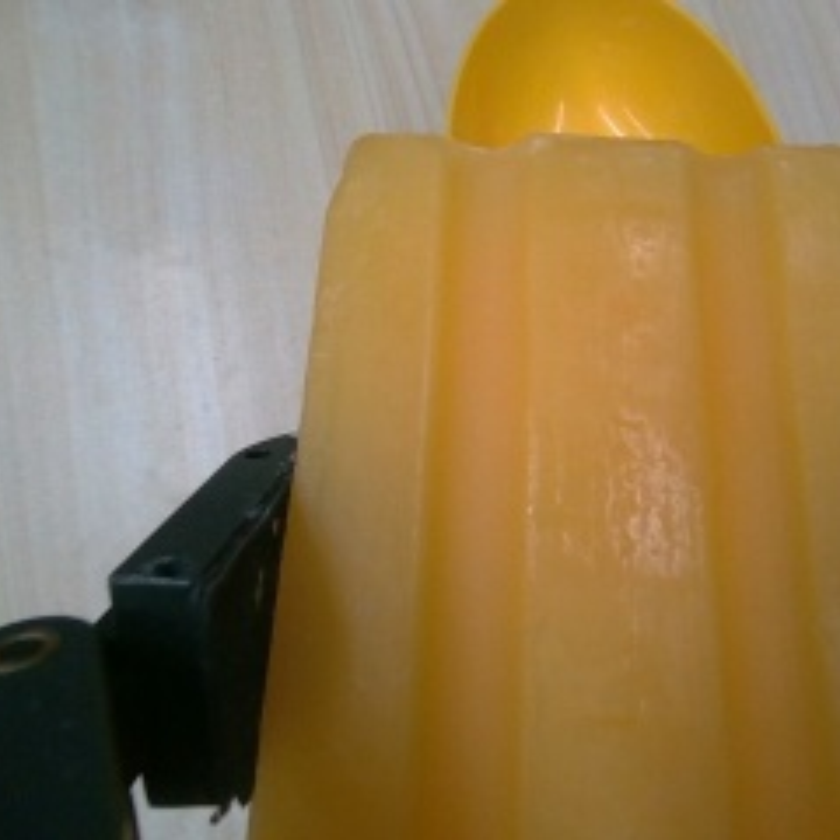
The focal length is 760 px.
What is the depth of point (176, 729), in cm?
6.6
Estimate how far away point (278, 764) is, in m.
0.070
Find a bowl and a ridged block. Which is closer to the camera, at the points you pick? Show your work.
Bowl: pixel (614, 68), depth ≈ 18.6 cm
Ridged block: pixel (614, 509), depth ≈ 7.6 cm
Depths: 7.6 < 18.6
Closer to the camera: ridged block
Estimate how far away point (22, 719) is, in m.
0.054
